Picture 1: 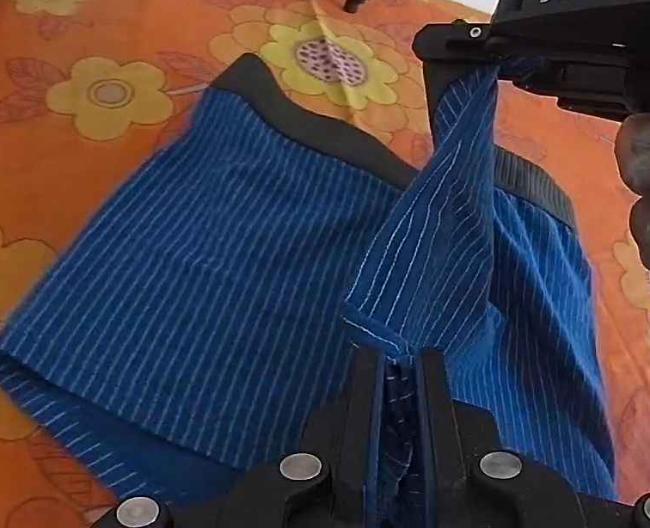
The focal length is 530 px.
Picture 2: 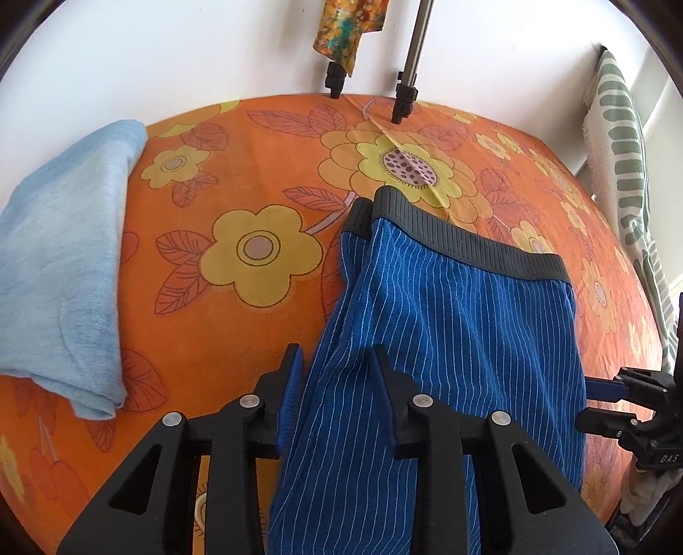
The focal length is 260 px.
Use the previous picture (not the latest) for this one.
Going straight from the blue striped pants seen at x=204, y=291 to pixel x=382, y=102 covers 7.9 inches.
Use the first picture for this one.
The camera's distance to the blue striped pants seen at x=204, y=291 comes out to 8.3 inches.
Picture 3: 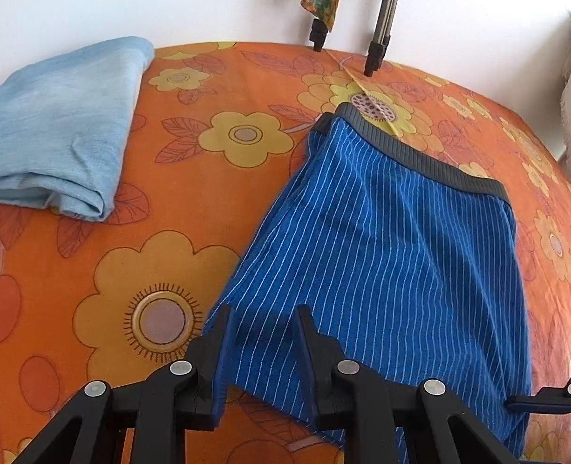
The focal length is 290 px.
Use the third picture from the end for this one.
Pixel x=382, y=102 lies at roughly 13.5 inches from the camera.
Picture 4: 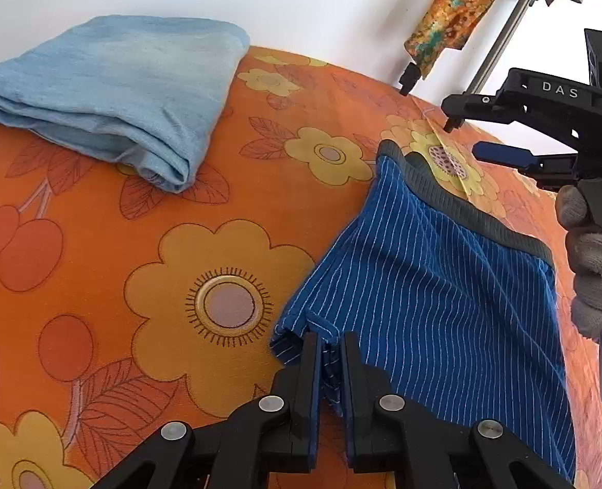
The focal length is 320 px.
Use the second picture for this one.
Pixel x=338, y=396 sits 4.5 inches from the camera.
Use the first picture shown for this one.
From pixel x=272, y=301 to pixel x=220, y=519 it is 5.9 inches.
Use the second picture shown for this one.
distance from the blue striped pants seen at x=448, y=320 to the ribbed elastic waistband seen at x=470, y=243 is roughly 2.5 inches
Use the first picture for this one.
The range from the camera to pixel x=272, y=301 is 8.5 inches.
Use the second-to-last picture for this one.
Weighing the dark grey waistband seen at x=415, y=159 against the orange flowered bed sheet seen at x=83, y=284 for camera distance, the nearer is the orange flowered bed sheet.
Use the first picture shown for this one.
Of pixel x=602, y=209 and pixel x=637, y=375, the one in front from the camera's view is pixel x=637, y=375.
